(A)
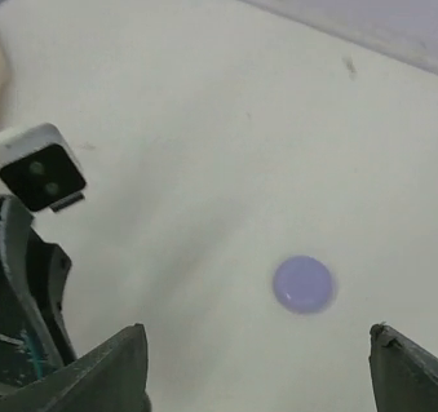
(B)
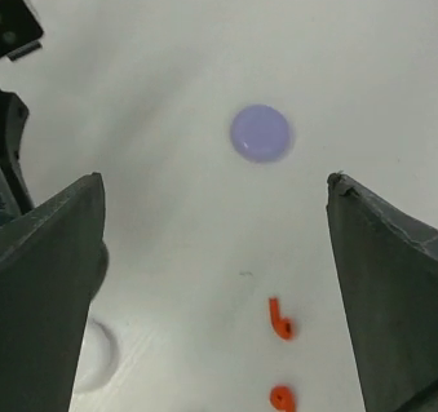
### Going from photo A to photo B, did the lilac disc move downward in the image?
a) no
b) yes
a

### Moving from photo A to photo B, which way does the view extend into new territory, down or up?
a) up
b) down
b

